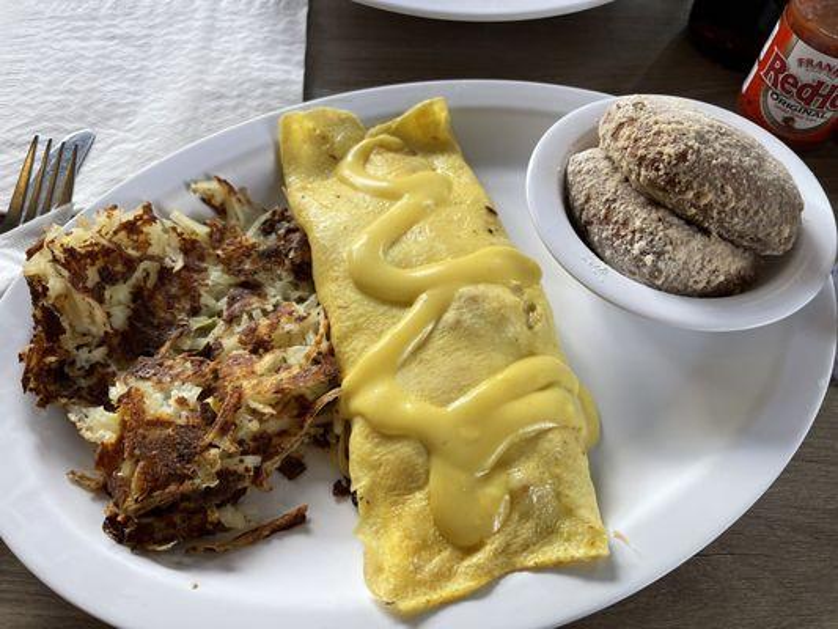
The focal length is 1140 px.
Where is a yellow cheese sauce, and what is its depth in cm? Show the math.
Position in the image: (477, 409)
Endpoints: (373, 139), (502, 522)
Apparent size = sqrt((502 - 373)^2 + (522 - 139)^2) = 404 px
Real size ≈ 14.6 cm
Distance from the camera = focal length * real size / apparent size = 1140 * 14.6 / 404 = 41.2 cm
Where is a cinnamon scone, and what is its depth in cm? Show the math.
Position in the image: (703, 172)
Endpoints: (607, 110), (797, 230)
Apparent size = sqrt((797 - 607)^2 + (230 - 110)^2) = 225 px
Real size ≈ 8.3 cm
Distance from the camera = focal length * real size / apparent size = 1140 * 8.3 / 225 = 42.1 cm
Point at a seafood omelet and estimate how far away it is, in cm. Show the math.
Position in the image: (441, 364)
Endpoints: (351, 114), (507, 571)
Apparent size = sqrt((507 - 351)^2 + (571 - 114)^2) = 483 px
Real size ≈ 17.7 cm
Distance from the camera = focal length * real size / apparent size = 1140 * 17.7 / 483 = 41.8 cm
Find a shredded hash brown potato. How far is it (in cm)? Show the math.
Position in the image: (181, 357)
Endpoints: (194, 184), (197, 537)
Apparent size = sqrt((197 - 194)^2 + (537 - 184)^2) = 353 px
Real size ≈ 13.1 cm
Distance from the camera = focal length * real size / apparent size = 1140 * 13.1 / 353 = 42.3 cm
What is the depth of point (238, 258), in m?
0.46
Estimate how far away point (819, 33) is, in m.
0.48
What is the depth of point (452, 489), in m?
0.40
